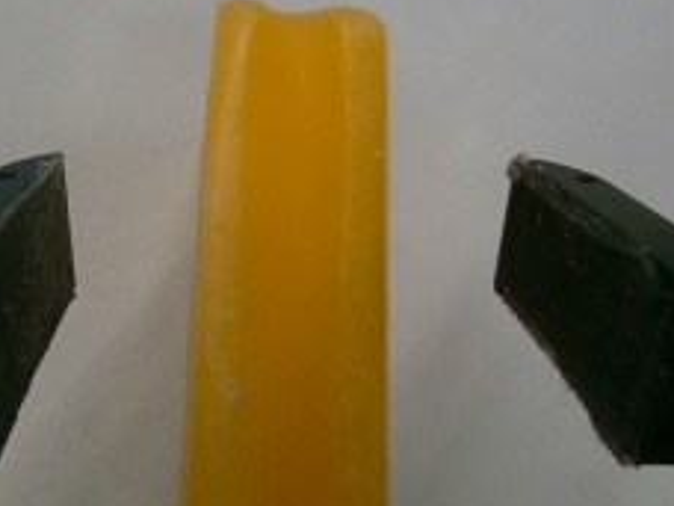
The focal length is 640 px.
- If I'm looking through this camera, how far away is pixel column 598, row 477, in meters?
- 0.179 meters.
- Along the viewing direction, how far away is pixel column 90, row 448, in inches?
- 5.9 inches.
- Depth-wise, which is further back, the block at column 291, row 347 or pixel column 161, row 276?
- Pixel column 161, row 276.
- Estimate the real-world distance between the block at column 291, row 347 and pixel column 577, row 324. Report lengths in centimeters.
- 4.0 centimeters.
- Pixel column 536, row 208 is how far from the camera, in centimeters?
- 10.2 centimeters.
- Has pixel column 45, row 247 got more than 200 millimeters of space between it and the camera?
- No.
